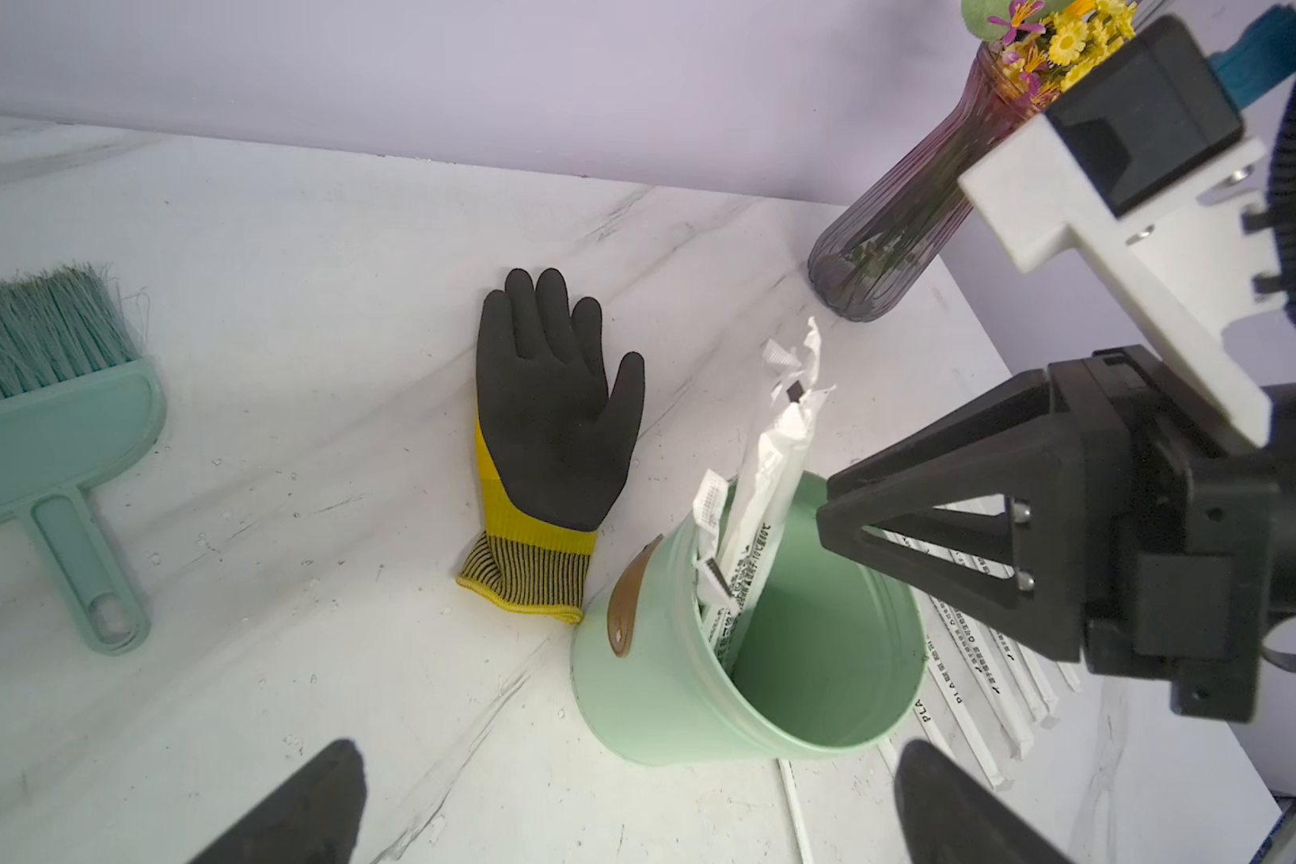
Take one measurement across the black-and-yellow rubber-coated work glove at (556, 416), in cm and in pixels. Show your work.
Actual span ≈ 22.3 cm
Endpoints: (540, 614), (567, 290)
Apparent span = √((567 − 540)² + (614 − 290)²) = 325 px
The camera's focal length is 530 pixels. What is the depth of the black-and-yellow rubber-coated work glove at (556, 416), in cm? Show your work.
Depth = focal length × actual span ÷ apparent span = 530 × 22.3 ÷ 325 = 36.4 cm
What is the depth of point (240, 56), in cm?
35.6
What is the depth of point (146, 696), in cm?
23.7
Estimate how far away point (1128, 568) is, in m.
0.132
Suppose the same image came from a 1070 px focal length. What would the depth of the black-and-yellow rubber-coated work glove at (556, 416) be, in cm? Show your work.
Depth = focal length × actual span ÷ apparent span = 1070 × 22.3 ÷ 325 = 73.4 cm
